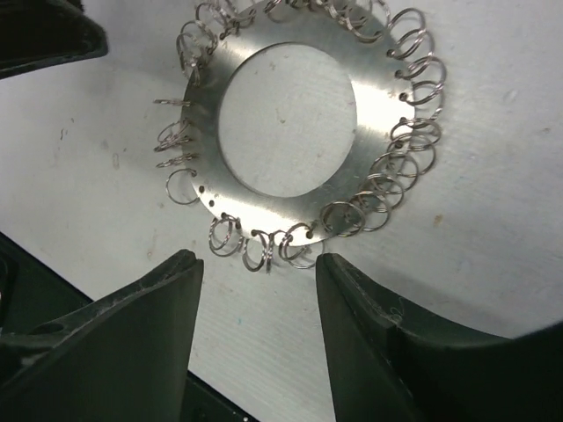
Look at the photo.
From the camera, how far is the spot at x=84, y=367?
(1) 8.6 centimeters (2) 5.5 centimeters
(2) 5.5 centimeters
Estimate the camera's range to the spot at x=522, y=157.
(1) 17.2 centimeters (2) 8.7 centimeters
(1) 17.2 centimeters
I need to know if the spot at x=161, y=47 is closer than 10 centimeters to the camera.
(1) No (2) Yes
(1) No
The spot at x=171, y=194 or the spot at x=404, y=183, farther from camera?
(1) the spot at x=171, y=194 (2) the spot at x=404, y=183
(1) the spot at x=171, y=194
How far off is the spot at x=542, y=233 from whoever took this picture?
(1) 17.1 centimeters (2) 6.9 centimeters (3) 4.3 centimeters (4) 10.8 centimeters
(1) 17.1 centimeters
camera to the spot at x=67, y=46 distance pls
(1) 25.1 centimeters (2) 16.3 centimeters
(2) 16.3 centimeters
